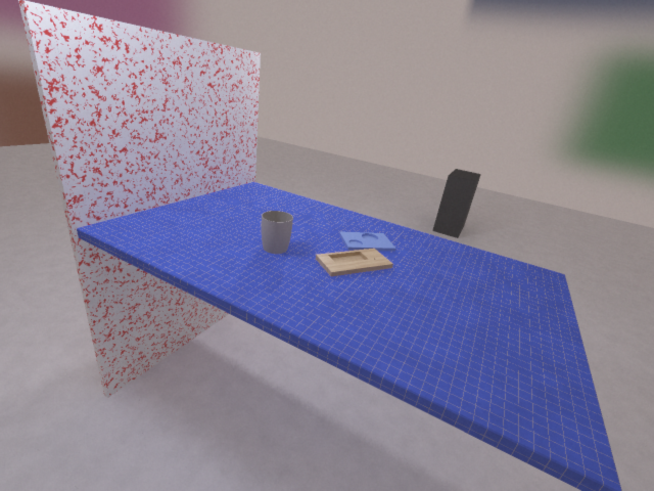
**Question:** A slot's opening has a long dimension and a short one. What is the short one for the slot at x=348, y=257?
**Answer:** approximately 2 inches

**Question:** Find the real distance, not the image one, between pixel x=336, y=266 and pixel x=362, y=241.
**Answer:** approximately 8 inches

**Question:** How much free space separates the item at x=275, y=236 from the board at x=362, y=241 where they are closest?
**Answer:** approximately 7 inches

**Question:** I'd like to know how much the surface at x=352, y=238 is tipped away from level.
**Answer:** approximately 5°

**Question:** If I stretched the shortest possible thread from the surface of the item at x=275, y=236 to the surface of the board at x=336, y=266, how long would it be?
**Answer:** approximately 3 inches

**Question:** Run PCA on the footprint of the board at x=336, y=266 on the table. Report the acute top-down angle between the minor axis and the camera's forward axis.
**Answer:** approximately 26°

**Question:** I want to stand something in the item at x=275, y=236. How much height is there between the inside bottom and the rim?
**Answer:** approximately 4 inches

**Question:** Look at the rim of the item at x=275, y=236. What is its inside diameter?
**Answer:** approximately 3 inches

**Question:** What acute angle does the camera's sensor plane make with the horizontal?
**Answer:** approximately 65°

